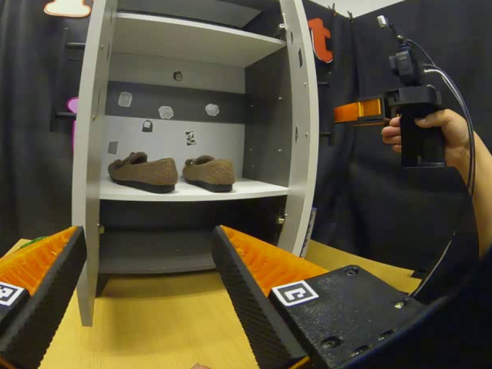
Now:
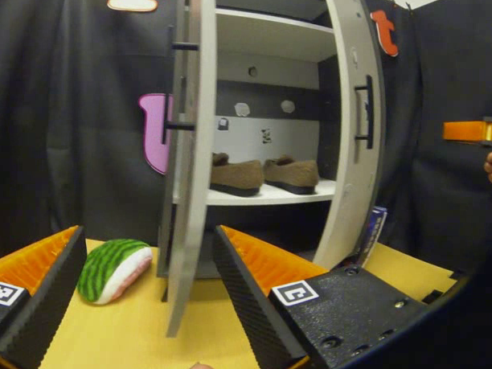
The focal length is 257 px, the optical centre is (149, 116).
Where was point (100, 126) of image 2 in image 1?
[30, 128]
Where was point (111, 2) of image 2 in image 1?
[47, 7]
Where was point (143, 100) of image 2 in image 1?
[72, 103]
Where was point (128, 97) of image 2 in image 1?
[58, 100]
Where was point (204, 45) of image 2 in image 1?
[87, 44]
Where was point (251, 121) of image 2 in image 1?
[175, 124]
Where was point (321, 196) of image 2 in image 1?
[241, 194]
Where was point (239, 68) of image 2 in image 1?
[163, 73]
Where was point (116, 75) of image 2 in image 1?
[47, 78]
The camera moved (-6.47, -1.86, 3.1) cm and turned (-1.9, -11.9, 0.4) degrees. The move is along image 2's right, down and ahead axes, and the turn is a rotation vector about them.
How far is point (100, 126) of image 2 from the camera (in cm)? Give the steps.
Same point in image 1: (30, 128)
Lens distortion: too large to triangulate
Depth ≈ 84.3 cm
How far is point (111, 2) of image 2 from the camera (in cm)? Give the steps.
Same point in image 1: (47, 7)
Lens distortion: too large to triangulate
Depth ≈ 84.4 cm
